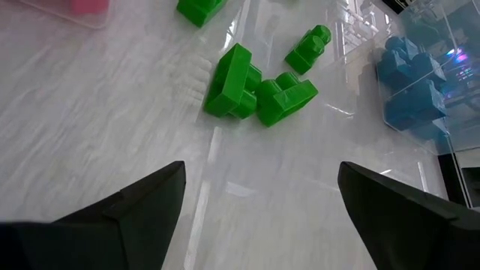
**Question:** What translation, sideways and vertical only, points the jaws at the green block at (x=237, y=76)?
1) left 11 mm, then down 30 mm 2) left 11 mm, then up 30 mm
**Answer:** 2)

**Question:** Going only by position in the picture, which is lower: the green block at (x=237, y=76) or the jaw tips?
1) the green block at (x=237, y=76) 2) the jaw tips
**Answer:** 2)

